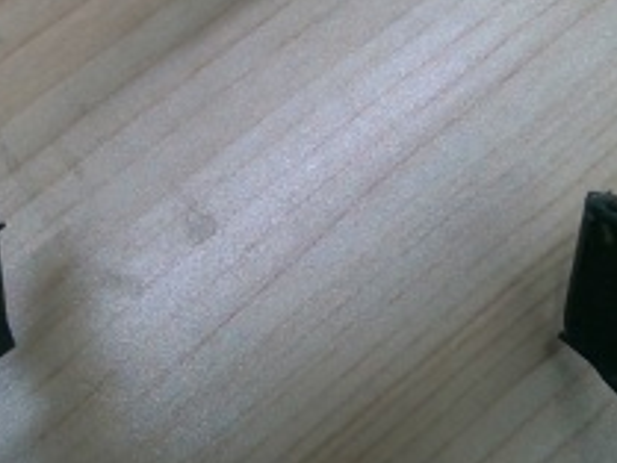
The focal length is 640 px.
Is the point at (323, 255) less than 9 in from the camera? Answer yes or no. yes
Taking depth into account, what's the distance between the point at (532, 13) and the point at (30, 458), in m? 0.119
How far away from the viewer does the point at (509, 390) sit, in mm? 111
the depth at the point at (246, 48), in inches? 4.7
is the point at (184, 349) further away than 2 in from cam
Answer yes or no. yes
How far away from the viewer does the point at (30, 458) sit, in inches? 4.0
